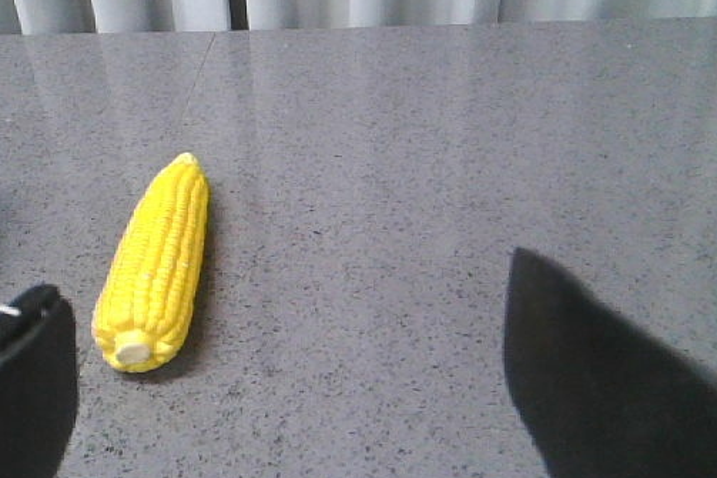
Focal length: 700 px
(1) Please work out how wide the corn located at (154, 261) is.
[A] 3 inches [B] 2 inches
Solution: B
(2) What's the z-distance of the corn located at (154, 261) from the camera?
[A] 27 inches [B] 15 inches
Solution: B
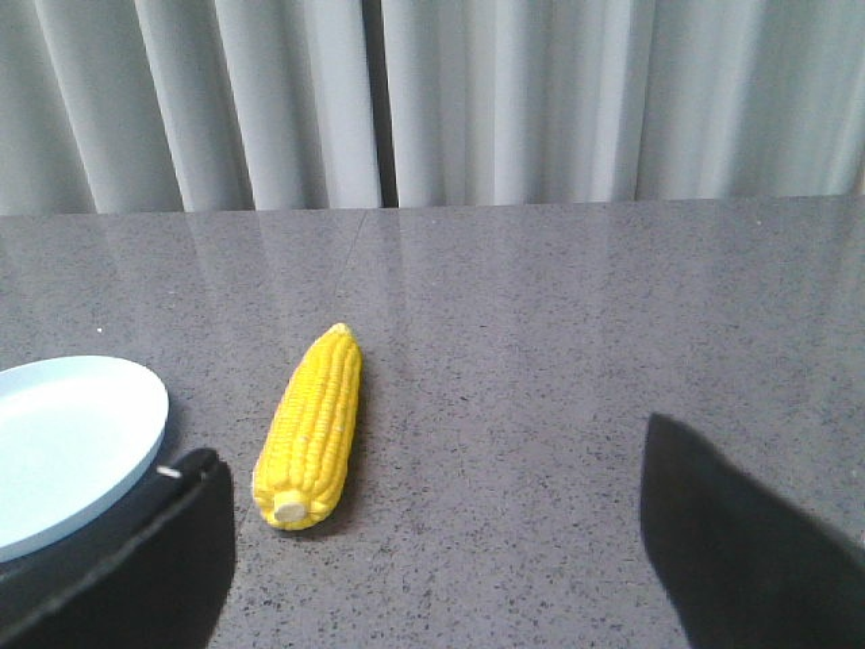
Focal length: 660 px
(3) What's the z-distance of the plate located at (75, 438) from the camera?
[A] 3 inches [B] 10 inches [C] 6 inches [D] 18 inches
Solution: D
